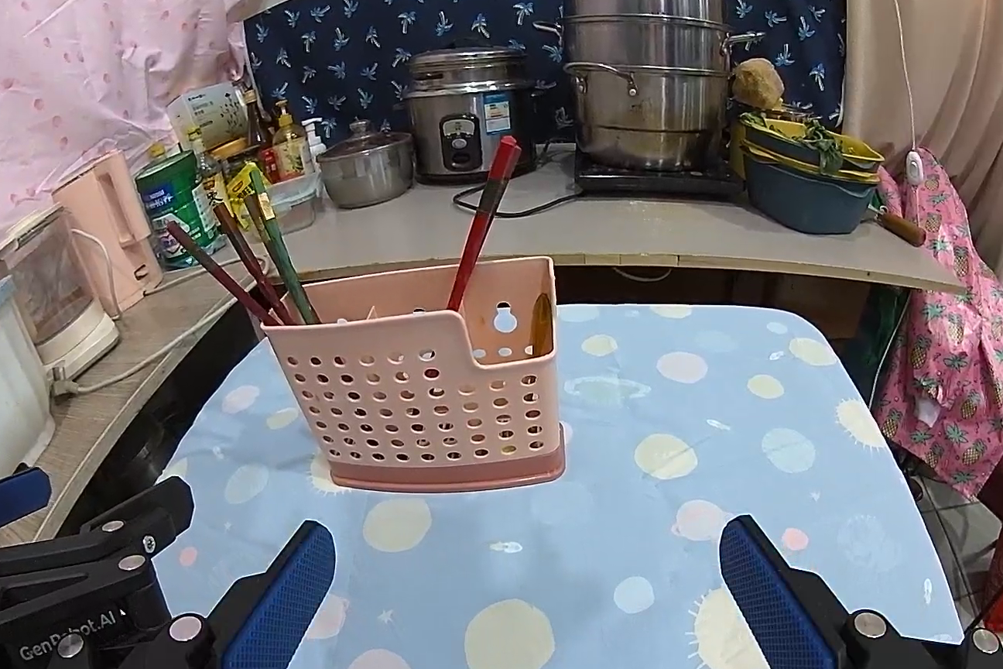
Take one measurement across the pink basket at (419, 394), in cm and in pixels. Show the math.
True size ≈ 15.8 cm
Opposite edges: (405, 270), (427, 491)
Size in pixels = √((427 − 405)² + (491 − 270)²) = 222 px
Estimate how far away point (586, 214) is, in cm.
66.4
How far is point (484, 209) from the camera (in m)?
0.23
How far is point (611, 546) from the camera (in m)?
0.29
